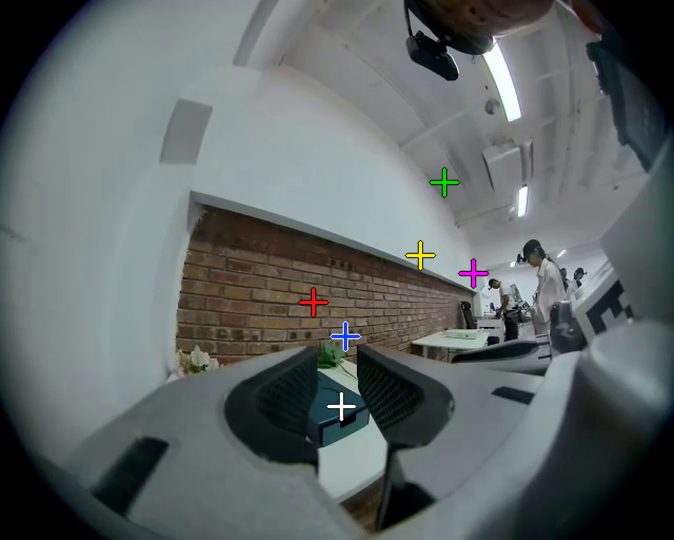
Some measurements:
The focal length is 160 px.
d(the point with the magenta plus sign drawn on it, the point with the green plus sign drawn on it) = 258 cm
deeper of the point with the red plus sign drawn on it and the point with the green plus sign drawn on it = the point with the green plus sign drawn on it
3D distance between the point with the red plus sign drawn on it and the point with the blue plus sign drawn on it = 29 cm
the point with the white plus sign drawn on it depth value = 29 cm
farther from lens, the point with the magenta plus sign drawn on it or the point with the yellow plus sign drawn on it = the point with the magenta plus sign drawn on it
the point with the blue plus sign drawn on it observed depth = 89 cm
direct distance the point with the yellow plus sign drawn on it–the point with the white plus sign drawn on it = 141 cm
